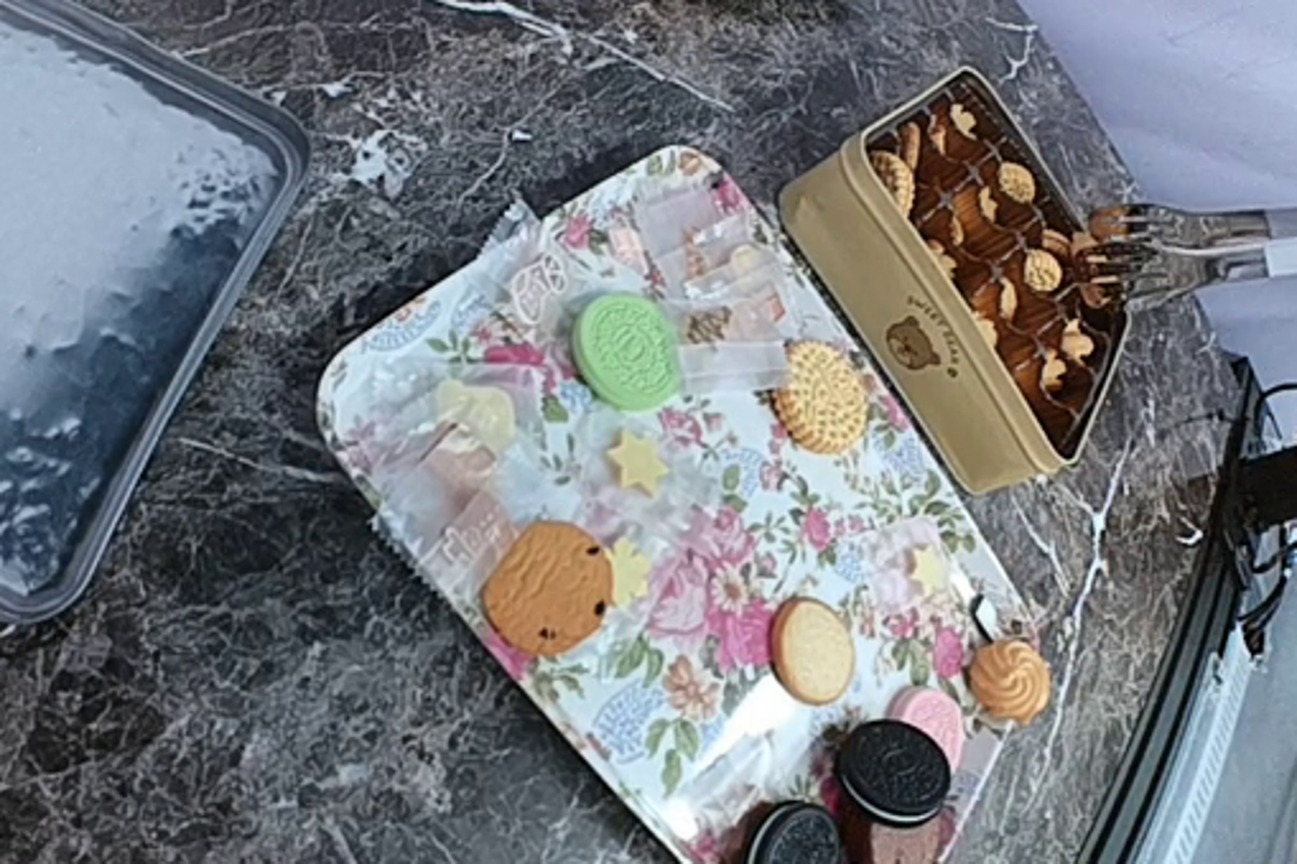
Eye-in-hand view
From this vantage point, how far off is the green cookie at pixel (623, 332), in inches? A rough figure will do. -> Close to 12 inches.
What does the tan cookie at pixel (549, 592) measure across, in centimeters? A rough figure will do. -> Somewhere near 4 centimeters.
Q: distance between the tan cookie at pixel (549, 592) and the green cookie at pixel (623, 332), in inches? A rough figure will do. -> About 4 inches apart.
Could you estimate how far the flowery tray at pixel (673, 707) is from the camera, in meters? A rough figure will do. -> I'd say 0.29 meters.
